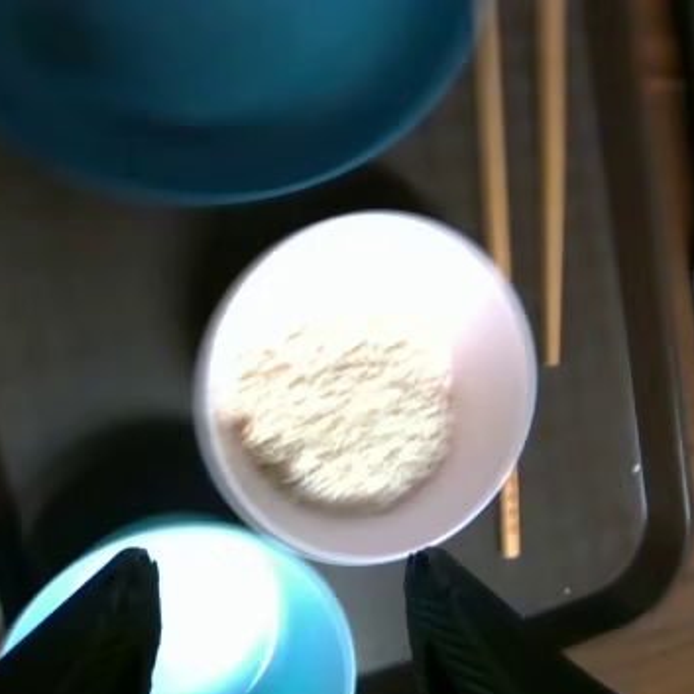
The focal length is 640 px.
Q1. To reach the dark blue bowl @ (191, 101) from the image centre, should the gripper move towards or away from the image's right edge?
[A] towards [B] away from
A1. [B]

Q2. In a horizontally flipped, selfie-style version of this photo, is the dark blue bowl @ (191, 101) on the left or right?
[A] left [B] right
A2. [B]

